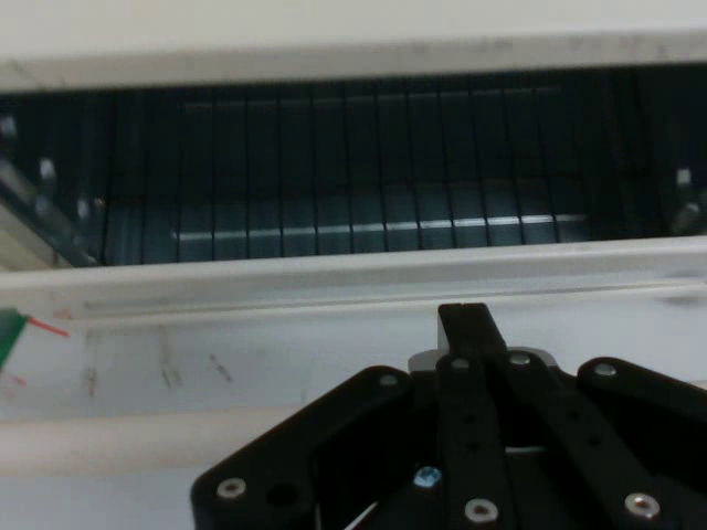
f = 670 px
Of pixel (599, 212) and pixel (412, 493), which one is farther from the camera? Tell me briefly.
Between pixel (412, 493) and pixel (599, 212), the object deeper in the scene is pixel (599, 212).

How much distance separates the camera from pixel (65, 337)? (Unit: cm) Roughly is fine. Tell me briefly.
Relative to the camera, pixel (65, 337) sits at a depth of 50 cm.

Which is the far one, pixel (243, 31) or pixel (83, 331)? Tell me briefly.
Ranking pixel (243, 31) and pixel (83, 331) by depth, the farther comes out as pixel (83, 331).

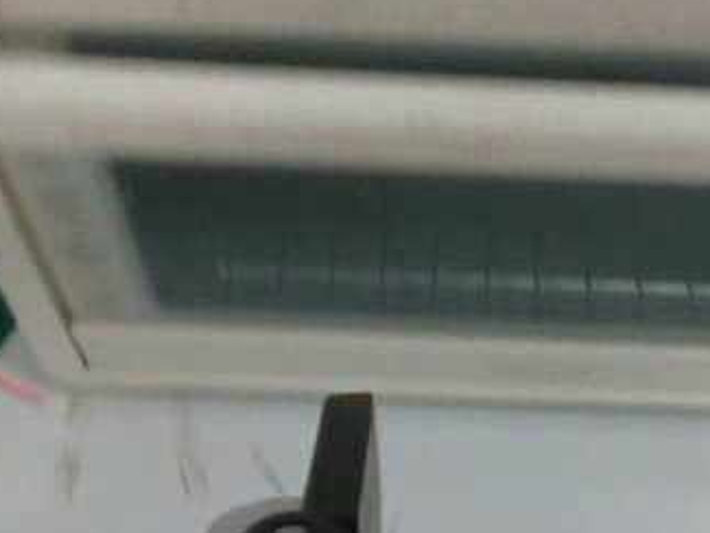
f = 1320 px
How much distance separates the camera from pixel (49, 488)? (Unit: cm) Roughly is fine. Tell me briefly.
Relative to the camera, pixel (49, 488) sits at a depth of 63 cm.

